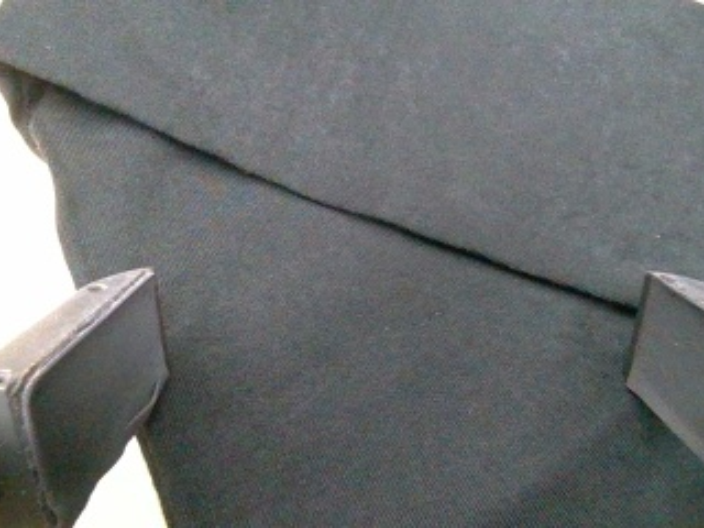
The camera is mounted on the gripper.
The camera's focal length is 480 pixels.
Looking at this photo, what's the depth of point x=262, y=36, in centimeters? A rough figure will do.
About 13 centimeters.

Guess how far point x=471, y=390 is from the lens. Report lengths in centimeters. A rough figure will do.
It's 8 centimeters away.

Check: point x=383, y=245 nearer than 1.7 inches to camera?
No

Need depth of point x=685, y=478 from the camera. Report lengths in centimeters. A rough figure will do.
I'd say 8 centimeters.

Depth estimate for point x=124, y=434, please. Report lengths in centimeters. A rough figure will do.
7 centimeters, roughly.

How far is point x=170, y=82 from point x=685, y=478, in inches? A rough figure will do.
Around 5 inches, point to point.

